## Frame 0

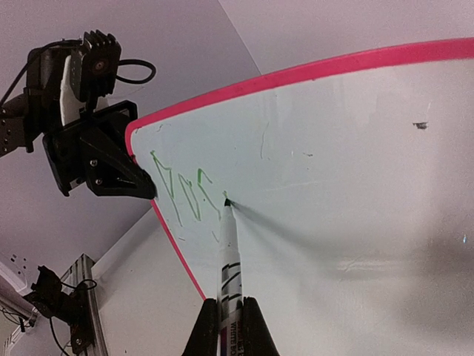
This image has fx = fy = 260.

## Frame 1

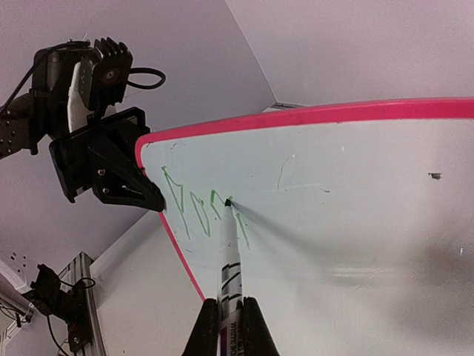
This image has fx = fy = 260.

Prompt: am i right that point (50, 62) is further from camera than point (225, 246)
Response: Yes.

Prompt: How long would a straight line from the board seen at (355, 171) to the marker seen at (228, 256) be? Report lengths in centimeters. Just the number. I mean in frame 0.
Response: 6.4

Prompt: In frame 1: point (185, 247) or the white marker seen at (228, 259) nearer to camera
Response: white marker seen at (228, 259)

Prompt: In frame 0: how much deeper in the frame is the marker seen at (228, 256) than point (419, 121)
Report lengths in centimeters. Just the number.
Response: 4.8

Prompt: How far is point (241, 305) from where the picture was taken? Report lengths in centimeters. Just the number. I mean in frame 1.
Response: 8.9

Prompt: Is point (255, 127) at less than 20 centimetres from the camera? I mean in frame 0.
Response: Yes.

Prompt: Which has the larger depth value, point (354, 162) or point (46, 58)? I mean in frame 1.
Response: point (46, 58)

